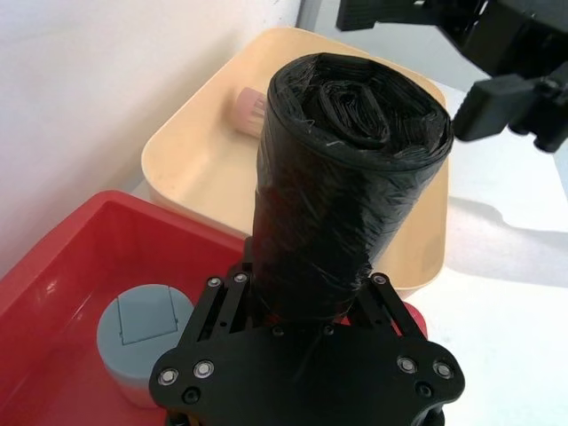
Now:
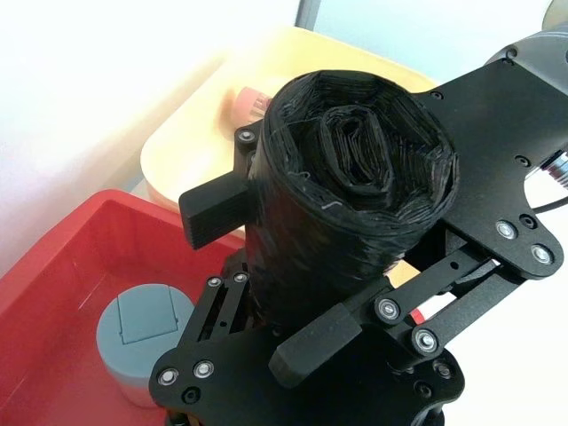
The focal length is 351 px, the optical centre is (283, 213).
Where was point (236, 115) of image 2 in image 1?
[237, 116]
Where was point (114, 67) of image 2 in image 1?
[114, 68]
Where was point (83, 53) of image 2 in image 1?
[84, 54]
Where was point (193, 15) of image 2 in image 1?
[193, 16]
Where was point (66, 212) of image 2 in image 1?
[66, 213]
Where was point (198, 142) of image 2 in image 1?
[198, 143]
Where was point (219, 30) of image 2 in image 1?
[219, 31]
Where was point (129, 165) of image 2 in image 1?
[129, 166]
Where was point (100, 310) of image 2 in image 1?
[100, 311]
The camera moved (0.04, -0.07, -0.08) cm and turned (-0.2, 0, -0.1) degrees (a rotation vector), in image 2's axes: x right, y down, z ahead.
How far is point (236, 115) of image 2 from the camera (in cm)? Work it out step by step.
Same point in image 1: (237, 116)
Lens distortion: small
Corrected for the turn = (237, 116) rotated by (0.2, 0, 0.1) degrees = (237, 115)
Disparity in x = 237 − 236 = 1 px, too small to triangulate
Depth by eye ≈ 41.2 cm
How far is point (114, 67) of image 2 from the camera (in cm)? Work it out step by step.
Same point in image 1: (114, 68)
Lens distortion: small
Corrected for the turn = (114, 68) rotated by (0.2, 0, 0.1) degrees = (114, 66)
Disparity in y = 66 − 67 = -1 px, too small to triangulate
Depth by eye ≈ 26.8 cm
